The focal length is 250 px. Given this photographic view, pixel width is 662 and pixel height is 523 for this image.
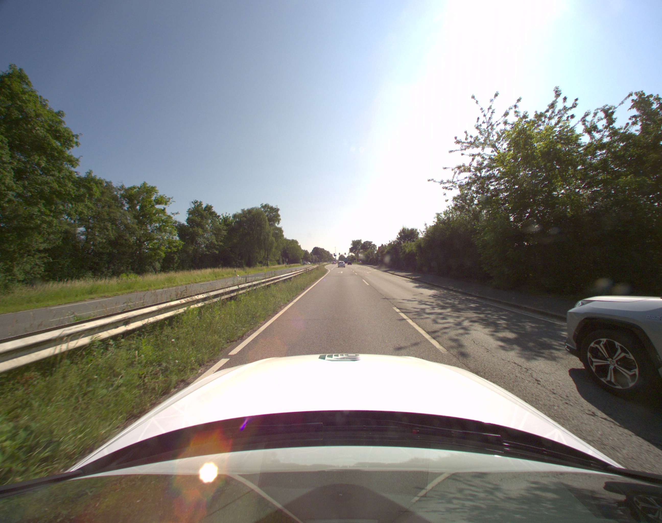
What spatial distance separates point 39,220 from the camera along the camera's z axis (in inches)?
512

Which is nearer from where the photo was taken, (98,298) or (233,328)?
(233,328)

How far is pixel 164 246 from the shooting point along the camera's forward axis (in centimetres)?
3505

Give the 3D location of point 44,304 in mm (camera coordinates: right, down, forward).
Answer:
(-14059, 2122, 11978)

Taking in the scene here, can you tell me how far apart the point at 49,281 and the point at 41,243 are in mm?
13474

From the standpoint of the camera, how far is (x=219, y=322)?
194 inches

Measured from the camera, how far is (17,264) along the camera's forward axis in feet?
43.5

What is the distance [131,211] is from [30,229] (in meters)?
22.1

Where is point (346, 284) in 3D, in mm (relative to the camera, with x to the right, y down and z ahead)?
(730, 1615, 16436)

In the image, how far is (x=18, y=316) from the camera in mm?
9243

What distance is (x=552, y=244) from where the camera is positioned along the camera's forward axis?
31.6 ft

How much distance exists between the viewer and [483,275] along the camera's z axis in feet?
49.1

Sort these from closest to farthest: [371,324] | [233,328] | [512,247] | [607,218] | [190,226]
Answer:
[233,328], [371,324], [607,218], [512,247], [190,226]

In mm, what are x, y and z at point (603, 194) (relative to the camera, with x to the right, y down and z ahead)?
(9752, -2360, 9011)

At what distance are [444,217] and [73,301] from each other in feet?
76.9

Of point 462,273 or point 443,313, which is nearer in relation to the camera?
point 443,313

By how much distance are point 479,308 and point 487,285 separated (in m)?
6.78

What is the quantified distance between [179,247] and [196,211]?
11.6 m

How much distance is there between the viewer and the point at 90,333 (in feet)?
11.2

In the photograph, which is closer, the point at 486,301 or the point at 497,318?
the point at 497,318

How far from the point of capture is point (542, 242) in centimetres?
1034

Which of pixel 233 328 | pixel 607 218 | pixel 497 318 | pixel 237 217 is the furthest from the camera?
pixel 237 217

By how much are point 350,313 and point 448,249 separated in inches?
564
